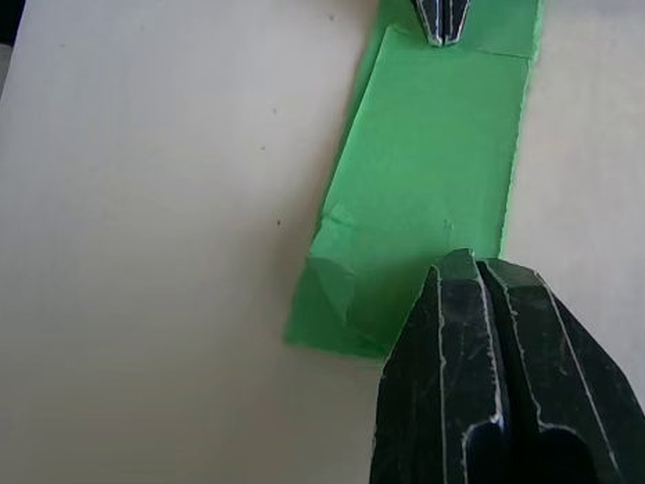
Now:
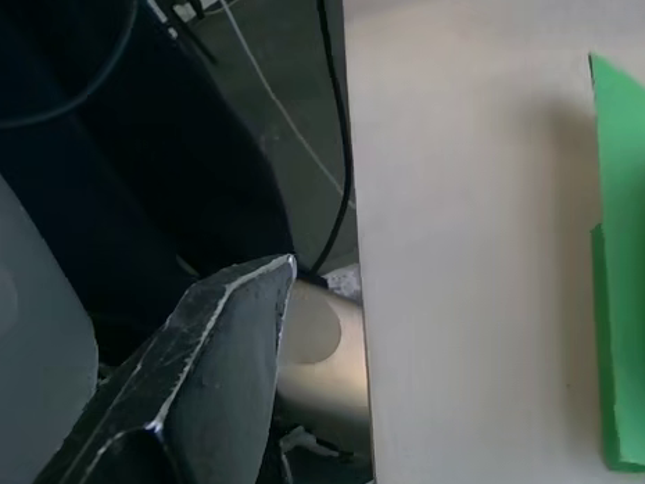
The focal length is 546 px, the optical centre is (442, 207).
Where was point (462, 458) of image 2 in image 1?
[87, 297]
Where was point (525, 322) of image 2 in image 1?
[241, 120]
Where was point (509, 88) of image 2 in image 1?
out of view
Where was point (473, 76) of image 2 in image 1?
out of view
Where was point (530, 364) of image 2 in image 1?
[231, 178]
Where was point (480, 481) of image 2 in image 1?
[104, 334]
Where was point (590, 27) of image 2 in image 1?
out of view
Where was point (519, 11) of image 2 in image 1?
out of view
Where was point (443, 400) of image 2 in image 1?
[85, 211]
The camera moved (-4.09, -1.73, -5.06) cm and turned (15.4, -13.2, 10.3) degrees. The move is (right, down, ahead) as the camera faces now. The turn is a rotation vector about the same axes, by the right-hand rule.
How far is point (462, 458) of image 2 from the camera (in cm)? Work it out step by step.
Match in image 1: (87, 297)
Lens distortion: small
Without the rotation = (87, 297) rotated by (-15.4, 13.2, -10.3) degrees = (255, 491)
Parallax in x = 255 - 462 = -207 px
Pixels from centre = 255 - 442 = -187 px
Depth = (focal length × move right - pixels from centre × move ahead) / parallax = (546 × (-4.09) - (-187) × (-5.06)) / (-207) = (-2233.14 - 946.22) / (-207) = -3179.36 / (-207) = 15.4 cm
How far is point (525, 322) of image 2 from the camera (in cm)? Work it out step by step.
Match in image 1: (241, 120)
Lens distortion: small
Without the rotation = (241, 120) rotated by (-15.4, 13.2, -10.3) degrees = (376, 293)
Parallax in x = 376 - 525 = -149 px
Pixels from centre = 376 - 442 = -66 px
Depth = (focal length × move right - pixels from centre × move ahead) / parallax = (546 × (-4.09) - (-66) × (-5.06)) / (-149) = (-2233.14 - 333.96) / (-149) = -2567.1 / (-149) = 17.2 cm
